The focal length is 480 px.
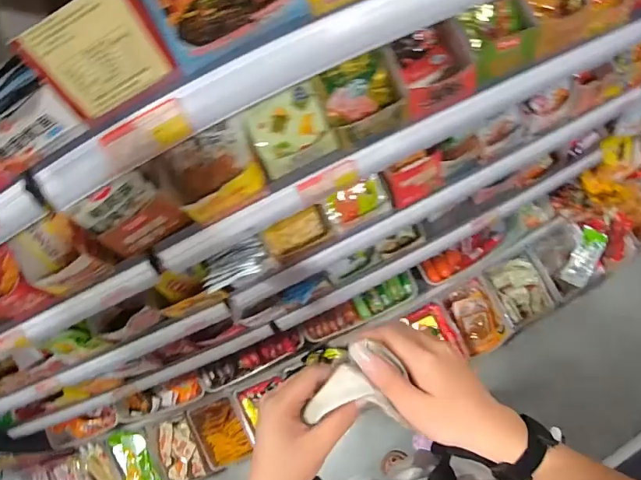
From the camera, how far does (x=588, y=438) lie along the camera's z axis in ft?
3.72

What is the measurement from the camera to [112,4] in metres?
0.26

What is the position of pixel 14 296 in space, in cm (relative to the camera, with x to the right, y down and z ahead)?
(-37.8, 7.8, 50.2)

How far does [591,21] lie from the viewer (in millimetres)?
503

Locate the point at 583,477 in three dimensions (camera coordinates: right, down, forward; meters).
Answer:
(0.210, 0.203, 0.317)

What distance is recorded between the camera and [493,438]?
327mm

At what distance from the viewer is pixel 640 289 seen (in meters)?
1.22

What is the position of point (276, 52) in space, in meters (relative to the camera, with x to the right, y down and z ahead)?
(-0.035, -0.141, 0.342)

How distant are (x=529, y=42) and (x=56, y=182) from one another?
50.7cm

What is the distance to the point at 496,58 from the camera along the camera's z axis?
0.48 meters

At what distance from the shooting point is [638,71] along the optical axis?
0.69 meters

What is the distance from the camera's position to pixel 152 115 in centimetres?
34.0

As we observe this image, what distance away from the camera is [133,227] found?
1.646 ft
